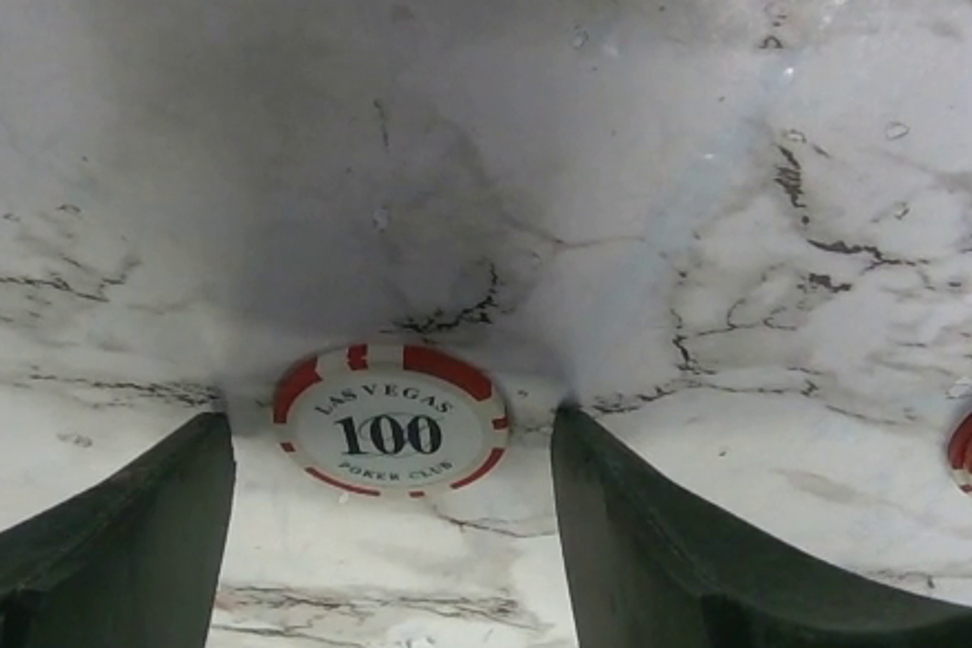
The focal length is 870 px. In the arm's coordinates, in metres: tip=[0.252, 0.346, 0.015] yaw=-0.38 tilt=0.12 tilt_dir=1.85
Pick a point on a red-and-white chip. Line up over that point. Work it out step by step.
Red-and-white chip: at (380, 419)
Where the gripper would land: (392, 420)
Offset right in the picture: about -0.002 m
Offset up in the picture: about -0.001 m
Picture right, in the arm's axes = (cos(yaw), sin(yaw)) = (cos(-0.38), sin(-0.38)) = (0.929, -0.371)
Picture up, in the arm's axes = (-sin(yaw), cos(yaw)) = (0.371, 0.929)
Move = offset right * picture right + offset up * picture up = -0.002 * (0.929, -0.371) + (-0.001) * (0.371, 0.929) = (-0.002, 0.000) m
Goal = tip + move = (0.252, 0.346) + (-0.002, 0.000) = (0.250, 0.346) m
Distance to move = sqrt((-0.002)^2 + 0.000^2) = 0.002 m
Lined up already (within 0.02 m)? 0.002 < 0.02, so yes
